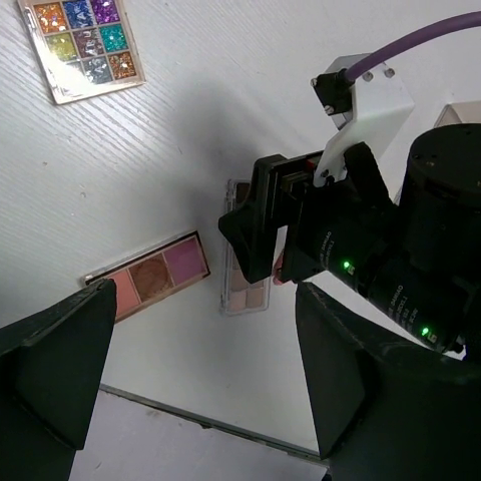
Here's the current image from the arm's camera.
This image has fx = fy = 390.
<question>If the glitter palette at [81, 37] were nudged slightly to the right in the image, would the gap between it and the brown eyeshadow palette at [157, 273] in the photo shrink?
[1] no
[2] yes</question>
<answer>[2]</answer>
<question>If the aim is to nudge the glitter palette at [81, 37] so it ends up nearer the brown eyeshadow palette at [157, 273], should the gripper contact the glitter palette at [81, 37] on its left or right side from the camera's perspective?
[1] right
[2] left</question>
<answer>[2]</answer>
